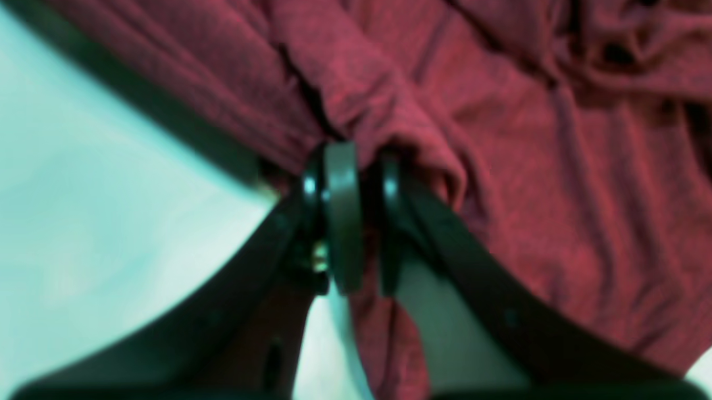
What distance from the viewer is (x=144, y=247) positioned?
14.2 centimetres

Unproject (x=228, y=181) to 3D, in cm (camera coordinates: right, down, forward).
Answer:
(-5.1, -0.7, 14.4)

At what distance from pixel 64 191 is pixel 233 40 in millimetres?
87

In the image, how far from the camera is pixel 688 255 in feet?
0.545

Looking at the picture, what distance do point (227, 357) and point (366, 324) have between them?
87mm

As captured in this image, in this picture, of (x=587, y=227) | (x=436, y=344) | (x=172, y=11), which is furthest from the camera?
(x=587, y=227)

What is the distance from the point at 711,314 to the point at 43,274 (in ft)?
0.958

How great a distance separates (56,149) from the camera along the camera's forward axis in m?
0.135

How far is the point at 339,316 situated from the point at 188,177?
0.272 feet

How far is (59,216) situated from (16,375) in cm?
6.4

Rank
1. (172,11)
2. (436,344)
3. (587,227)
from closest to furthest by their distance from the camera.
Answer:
1. (436,344)
2. (172,11)
3. (587,227)

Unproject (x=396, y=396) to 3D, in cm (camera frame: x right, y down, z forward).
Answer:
(1.6, 7.6, 14.1)

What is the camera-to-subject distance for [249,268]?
0.231 ft

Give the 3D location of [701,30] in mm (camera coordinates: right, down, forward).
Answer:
(149, -73, 149)

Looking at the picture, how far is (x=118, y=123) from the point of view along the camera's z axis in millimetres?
136

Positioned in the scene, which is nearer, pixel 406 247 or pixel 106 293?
pixel 406 247

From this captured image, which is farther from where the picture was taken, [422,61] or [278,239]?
[422,61]

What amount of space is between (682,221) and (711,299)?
0.041 m

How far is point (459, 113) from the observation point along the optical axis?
0.463ft

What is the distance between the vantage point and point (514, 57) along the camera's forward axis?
0.146 m

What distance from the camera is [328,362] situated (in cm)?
15.4

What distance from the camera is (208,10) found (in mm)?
113

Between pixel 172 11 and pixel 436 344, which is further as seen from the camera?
pixel 172 11
